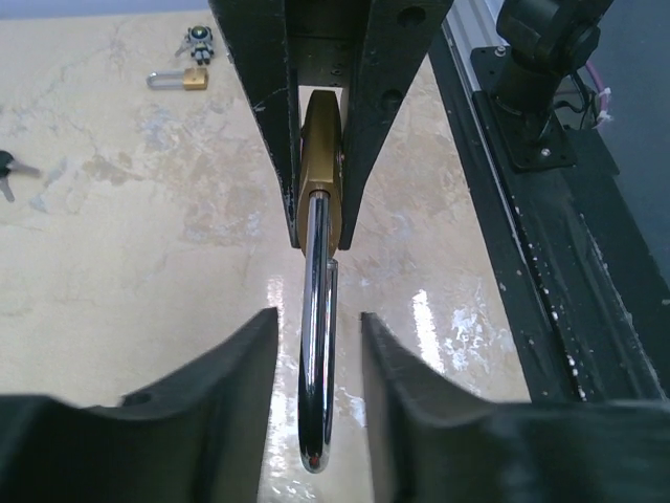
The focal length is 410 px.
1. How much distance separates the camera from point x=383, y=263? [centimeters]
Around 38.8 cm.
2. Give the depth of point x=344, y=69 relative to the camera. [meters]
Around 0.145 m.
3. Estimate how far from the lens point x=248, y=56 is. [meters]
Around 0.125 m.
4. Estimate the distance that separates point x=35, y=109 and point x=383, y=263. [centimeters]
Around 45.7 cm.
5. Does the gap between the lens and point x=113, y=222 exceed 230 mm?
Yes.
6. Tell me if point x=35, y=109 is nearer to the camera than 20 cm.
No.
